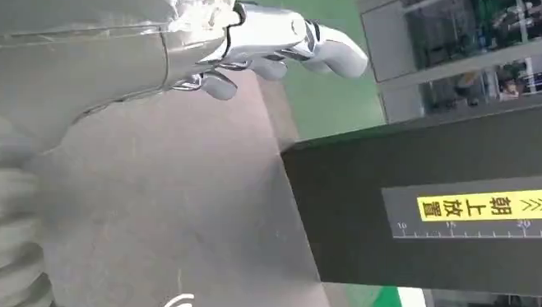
The point at <367, 183> lies at roughly 29.7 cm from the camera.
The point at <174, 109> lies at roughly 24.4 cm from the camera.
Comparing how far the point at <171, 137> and the point at <245, 272> are from the camera, the farther is the point at <245, 272>.
The estimated distance from the point at <63, 262> to the point at <174, 109> is 11.6 cm.
The distance between the lens and the point at <63, 262> is 17.3 cm.
